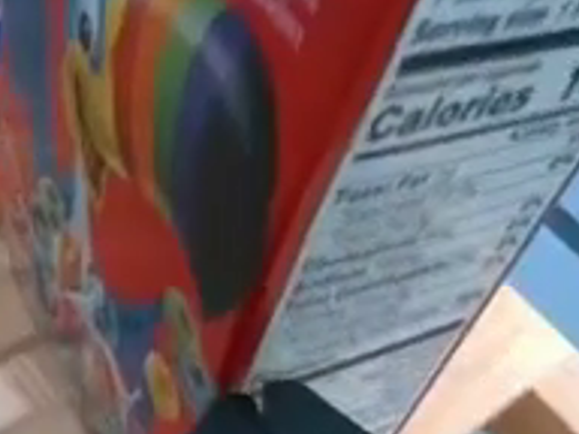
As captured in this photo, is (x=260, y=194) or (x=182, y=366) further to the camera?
(x=182, y=366)

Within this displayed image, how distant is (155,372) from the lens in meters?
0.12

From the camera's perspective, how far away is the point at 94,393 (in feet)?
0.47

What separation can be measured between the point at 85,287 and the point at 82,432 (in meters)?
0.03

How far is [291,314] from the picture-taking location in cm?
9.9

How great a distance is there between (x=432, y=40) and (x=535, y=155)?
2.5 cm

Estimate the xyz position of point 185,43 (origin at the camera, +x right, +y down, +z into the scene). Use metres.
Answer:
(-0.011, -0.018, 0.100)

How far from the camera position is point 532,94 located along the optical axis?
3.52 inches

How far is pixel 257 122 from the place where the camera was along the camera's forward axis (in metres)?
0.09

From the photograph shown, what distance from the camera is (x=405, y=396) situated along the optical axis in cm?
12.9

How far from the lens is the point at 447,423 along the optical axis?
0.558 ft

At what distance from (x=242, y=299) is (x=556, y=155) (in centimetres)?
3.4

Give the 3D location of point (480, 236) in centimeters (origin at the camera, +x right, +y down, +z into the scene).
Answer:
(2.0, 0.2, 10.5)

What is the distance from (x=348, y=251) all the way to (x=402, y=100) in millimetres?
19

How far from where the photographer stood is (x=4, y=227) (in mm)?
167

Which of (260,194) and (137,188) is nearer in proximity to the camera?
(260,194)

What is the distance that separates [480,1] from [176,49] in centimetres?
3.6

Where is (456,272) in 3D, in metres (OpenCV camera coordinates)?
(0.018, 0.006, 0.109)

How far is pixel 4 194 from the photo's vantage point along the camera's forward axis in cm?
16.4
